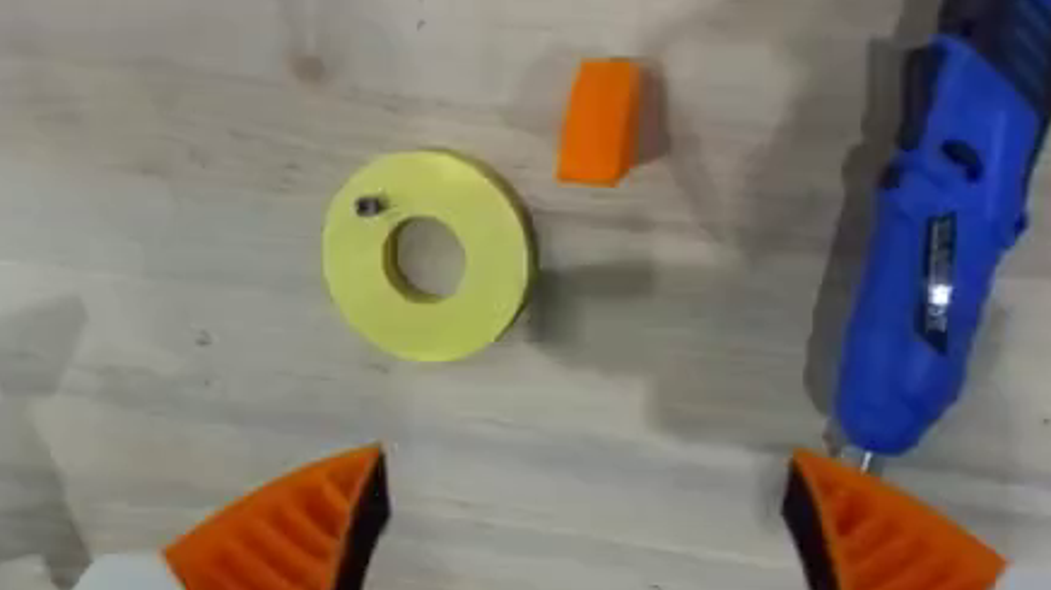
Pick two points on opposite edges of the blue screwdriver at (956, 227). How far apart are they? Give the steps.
Actual span ≈ 5.0 cm
Opposite edges: (879, 207), (1014, 243)
Span in the image = √((1014 - 879)² + (243 - 207)²) = 140 px
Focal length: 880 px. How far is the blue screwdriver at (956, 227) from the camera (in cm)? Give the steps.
Depth = focal length × actual span / span in the image = 880 × 5.0 / 140 = 31.4 cm
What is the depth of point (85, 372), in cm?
42.7
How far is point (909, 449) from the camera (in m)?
0.354
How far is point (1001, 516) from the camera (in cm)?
39.4
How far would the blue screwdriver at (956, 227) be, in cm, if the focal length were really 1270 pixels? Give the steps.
Depth = focal length × actual span / span in the image = 1270 × 5.0 / 140 = 45.4 cm
